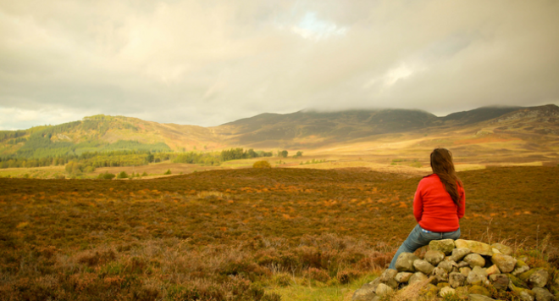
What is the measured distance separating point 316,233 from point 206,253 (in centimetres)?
622

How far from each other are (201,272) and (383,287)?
12.8 feet

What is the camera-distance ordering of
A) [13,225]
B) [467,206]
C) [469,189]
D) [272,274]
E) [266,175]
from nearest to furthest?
[272,274], [13,225], [467,206], [469,189], [266,175]

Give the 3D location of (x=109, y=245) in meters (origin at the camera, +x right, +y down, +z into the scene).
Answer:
(-5.92, 3.31, 8.38)

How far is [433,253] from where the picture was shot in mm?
4086

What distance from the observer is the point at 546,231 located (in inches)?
413

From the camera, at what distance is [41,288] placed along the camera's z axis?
412 cm

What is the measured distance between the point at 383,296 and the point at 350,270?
7.73 feet

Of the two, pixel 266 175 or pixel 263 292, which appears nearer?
pixel 263 292

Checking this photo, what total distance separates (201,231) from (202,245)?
2256mm

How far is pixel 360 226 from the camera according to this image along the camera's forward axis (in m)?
13.9

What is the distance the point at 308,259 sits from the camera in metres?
7.50

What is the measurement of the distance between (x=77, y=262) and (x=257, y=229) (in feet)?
26.7

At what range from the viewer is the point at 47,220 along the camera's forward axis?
425 inches

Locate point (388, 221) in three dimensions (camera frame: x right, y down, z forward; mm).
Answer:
(6780, 4432, 14961)

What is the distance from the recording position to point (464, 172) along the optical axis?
32.0 metres

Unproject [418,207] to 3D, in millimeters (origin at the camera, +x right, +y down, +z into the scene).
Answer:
(2402, 978, 4141)

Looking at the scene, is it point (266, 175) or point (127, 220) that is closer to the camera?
point (127, 220)

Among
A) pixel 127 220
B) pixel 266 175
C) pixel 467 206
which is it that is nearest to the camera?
pixel 127 220

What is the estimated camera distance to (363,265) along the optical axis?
270 inches

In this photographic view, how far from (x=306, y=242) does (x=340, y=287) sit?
4.60m

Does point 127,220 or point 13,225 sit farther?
point 127,220

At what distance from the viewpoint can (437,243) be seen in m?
4.08
